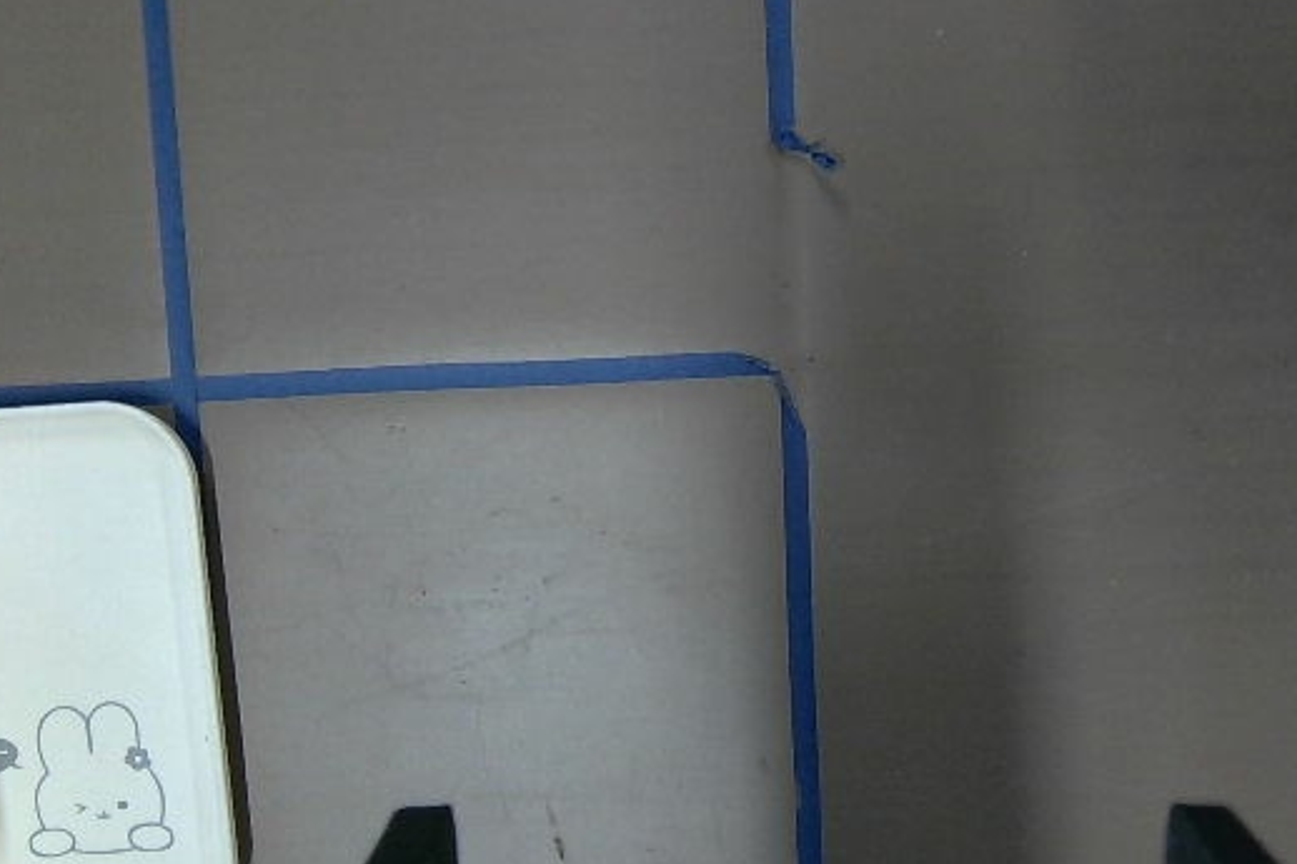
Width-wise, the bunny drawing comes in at 46 millimetres.
